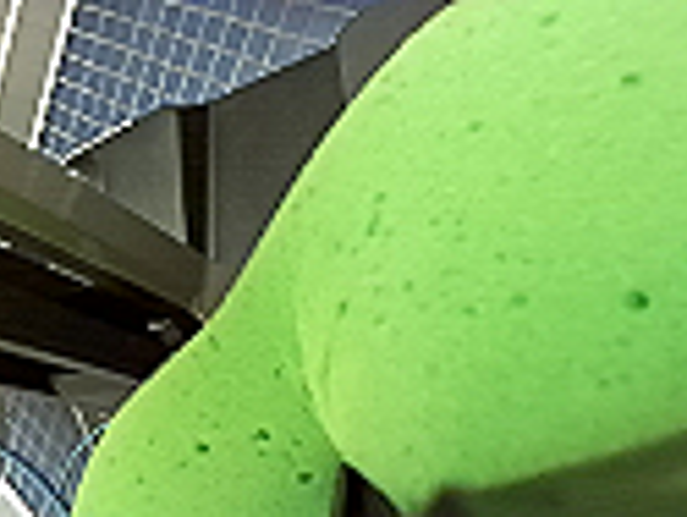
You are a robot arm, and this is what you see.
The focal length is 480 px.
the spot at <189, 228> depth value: 0.480 m
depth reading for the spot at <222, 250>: 0.487 m
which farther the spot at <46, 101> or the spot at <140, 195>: the spot at <46, 101>
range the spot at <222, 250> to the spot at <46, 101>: 0.749 m
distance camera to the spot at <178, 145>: 0.494 m
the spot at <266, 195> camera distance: 0.476 m
